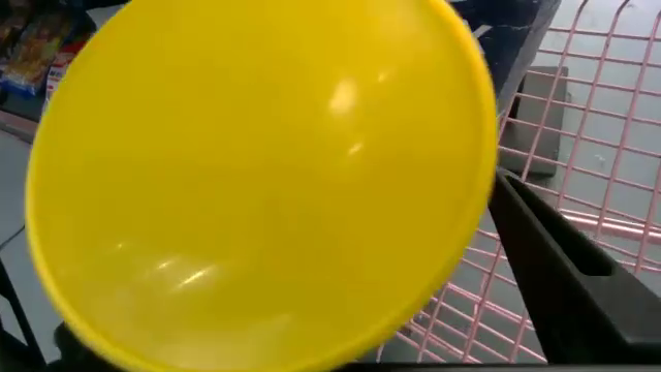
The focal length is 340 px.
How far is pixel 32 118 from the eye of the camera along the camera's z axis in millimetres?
678

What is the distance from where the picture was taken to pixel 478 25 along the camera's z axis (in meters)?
0.137

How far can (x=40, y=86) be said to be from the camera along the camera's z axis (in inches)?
26.60

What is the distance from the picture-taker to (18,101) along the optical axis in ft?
2.385

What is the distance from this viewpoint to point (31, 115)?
2.254ft

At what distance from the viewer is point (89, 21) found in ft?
2.295

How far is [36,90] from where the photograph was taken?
26.57 inches

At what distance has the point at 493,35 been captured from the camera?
0.458 feet

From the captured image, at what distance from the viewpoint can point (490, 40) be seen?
142 millimetres
